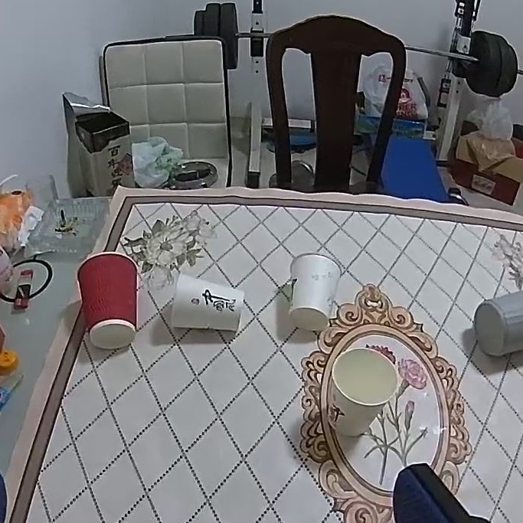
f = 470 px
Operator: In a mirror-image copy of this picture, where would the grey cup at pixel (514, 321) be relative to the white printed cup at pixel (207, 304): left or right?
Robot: Left.
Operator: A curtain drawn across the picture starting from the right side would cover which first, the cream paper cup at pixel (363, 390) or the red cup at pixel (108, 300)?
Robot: The cream paper cup.
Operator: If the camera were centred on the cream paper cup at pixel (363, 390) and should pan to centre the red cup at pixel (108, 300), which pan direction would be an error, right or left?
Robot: Right.
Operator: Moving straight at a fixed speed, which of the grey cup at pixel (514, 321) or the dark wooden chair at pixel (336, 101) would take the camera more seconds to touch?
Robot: The dark wooden chair.
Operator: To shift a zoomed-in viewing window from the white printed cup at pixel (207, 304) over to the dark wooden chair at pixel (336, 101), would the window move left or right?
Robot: Right.
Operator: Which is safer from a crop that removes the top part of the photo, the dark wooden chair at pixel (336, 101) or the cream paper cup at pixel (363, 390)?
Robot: The cream paper cup.
